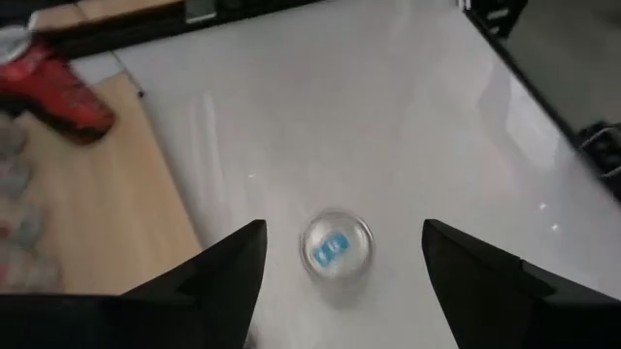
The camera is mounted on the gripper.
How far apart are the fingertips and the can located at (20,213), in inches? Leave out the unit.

14.1

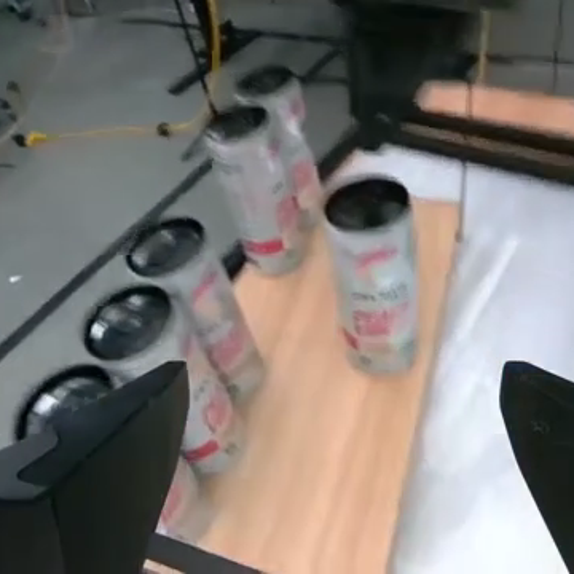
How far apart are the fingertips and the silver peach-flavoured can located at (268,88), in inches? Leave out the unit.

15.3

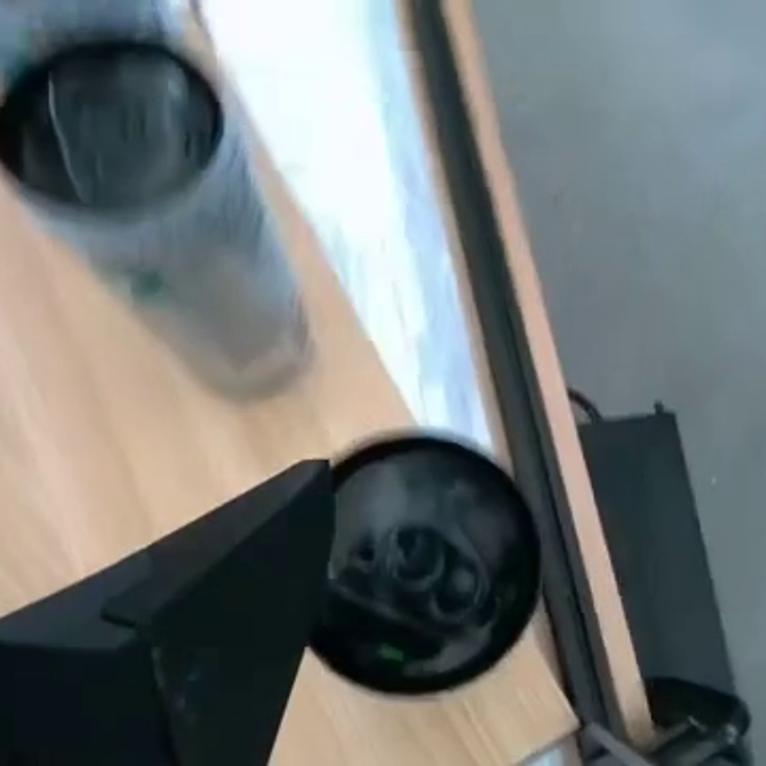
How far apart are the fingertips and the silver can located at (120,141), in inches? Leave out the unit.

5.4

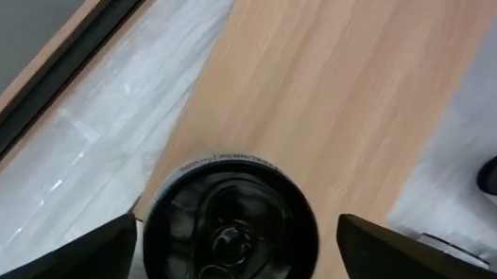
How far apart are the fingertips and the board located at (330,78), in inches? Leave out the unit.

7.4

